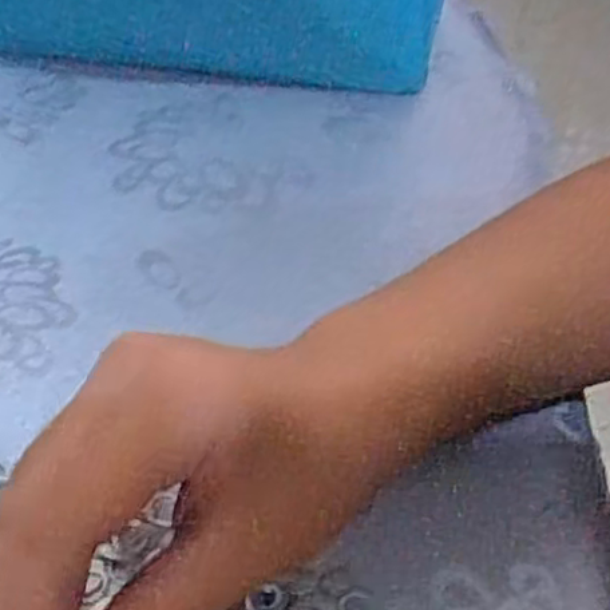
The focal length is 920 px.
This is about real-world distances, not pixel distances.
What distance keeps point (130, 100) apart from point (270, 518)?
29.8cm

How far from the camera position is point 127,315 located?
36.7cm

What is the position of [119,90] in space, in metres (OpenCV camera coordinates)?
(-0.093, -0.108, 0.468)

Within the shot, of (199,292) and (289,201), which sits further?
(289,201)

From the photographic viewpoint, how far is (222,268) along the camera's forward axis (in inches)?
15.09

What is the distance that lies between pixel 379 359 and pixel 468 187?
0.671 ft

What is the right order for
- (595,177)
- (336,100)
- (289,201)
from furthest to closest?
(336,100) > (289,201) > (595,177)

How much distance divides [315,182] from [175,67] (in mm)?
107

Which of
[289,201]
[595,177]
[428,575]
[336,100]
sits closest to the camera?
[428,575]

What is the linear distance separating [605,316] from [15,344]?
22.3 centimetres

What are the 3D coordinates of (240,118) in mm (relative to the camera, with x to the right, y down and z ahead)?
(-32, -91, 454)

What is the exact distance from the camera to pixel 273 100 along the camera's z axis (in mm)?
466

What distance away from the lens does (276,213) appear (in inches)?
16.11

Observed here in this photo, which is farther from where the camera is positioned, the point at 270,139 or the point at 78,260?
the point at 270,139

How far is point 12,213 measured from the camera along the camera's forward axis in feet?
1.324

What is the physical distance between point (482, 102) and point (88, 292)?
9.33 inches

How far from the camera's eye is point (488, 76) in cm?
50.8

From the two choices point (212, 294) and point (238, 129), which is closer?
point (212, 294)

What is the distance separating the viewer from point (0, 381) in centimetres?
34.4

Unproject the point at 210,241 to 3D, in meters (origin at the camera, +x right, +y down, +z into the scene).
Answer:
(-0.040, -0.027, 0.394)

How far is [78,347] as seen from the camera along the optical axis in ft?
1.157

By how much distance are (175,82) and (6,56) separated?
0.286 feet

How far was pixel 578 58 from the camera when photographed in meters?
0.525
